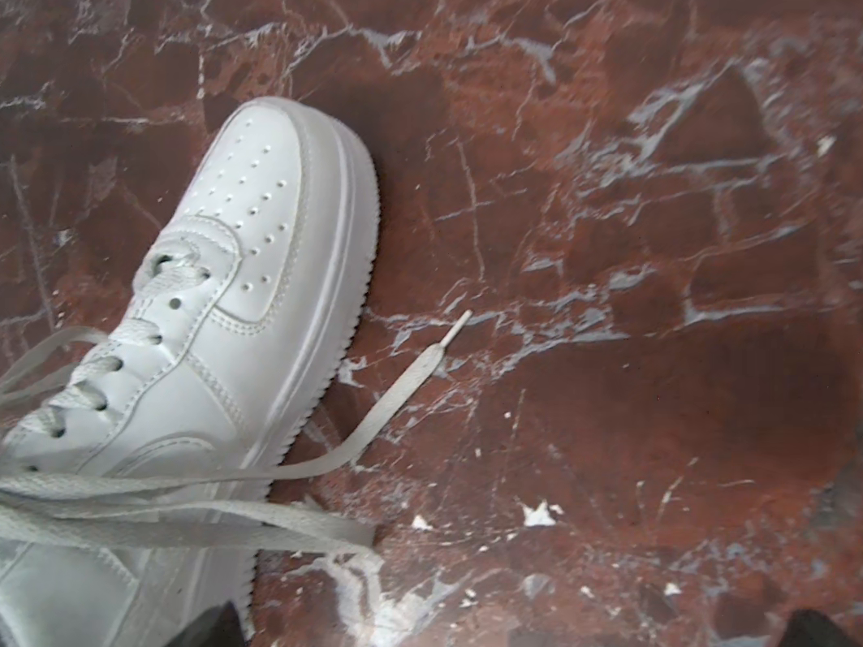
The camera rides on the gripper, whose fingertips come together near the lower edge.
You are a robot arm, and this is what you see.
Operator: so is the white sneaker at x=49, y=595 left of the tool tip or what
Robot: Yes
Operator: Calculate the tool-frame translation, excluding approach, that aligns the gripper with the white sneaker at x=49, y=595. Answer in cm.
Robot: 13.6 centimeters to the left / 5.7 centimeters down
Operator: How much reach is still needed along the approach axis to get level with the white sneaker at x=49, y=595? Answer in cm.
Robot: Roughly 5.3 centimeters
